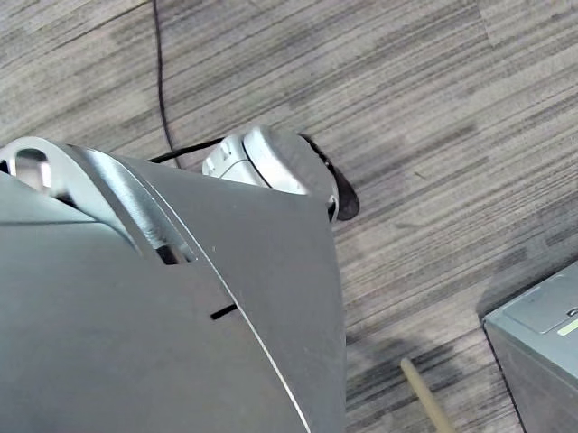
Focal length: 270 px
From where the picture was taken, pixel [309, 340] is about one hundred forty-one millimetres away.
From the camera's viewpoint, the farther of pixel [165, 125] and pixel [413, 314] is pixel [413, 314].
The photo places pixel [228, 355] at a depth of one hundred eight millimetres.
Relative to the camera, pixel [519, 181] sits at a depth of five hundred seventy-five millimetres.
